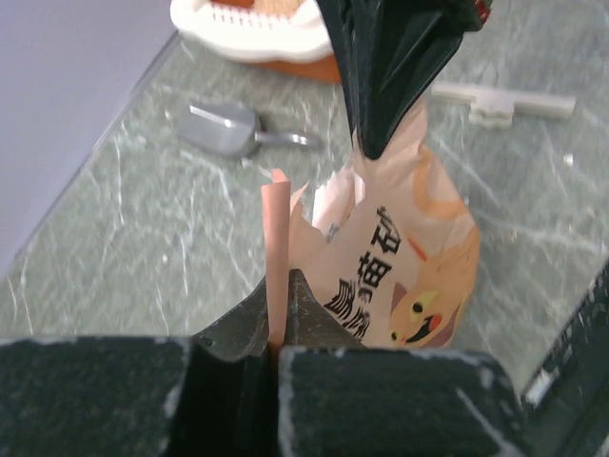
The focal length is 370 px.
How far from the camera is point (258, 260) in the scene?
47.1 centimetres

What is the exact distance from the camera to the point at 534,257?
36.1 centimetres

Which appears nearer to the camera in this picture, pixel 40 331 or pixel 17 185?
pixel 40 331

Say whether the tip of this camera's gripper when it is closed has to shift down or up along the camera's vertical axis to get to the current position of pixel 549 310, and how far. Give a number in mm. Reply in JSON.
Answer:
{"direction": "down", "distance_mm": 57}

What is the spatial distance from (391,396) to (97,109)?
2.509ft

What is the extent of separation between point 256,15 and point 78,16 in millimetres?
317

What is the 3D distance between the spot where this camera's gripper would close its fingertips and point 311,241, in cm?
2.0

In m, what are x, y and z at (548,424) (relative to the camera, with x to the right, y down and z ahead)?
(0.211, 0.166, 0.317)

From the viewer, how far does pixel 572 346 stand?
32.8 centimetres

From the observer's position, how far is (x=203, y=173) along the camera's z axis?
55.1 cm

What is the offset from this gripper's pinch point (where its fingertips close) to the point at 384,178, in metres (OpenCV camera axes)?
(0.052, -0.047, 0.062)

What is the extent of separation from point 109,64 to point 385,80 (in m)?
0.62

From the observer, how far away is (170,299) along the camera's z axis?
50.2 centimetres

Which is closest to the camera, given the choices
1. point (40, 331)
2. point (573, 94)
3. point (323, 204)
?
point (323, 204)

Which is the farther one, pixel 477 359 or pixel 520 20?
pixel 520 20

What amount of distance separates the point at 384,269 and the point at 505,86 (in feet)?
1.12

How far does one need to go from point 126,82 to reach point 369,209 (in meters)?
0.65

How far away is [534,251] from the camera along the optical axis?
0.36 meters

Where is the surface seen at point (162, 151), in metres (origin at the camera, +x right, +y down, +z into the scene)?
(-0.227, -0.127, 0.599)

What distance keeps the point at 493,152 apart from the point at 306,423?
1.454ft

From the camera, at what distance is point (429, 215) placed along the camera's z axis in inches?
9.21

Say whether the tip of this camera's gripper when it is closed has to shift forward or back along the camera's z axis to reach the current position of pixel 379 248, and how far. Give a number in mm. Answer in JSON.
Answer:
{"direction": "forward", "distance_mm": 57}

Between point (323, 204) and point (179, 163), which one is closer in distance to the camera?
point (323, 204)

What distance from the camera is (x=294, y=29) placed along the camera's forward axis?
0.41 meters

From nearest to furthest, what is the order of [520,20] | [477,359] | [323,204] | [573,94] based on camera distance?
[477,359]
[323,204]
[573,94]
[520,20]

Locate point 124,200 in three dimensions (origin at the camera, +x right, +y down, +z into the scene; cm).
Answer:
(-28.8, -4.9, 59.5)

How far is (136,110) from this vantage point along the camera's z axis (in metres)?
0.66
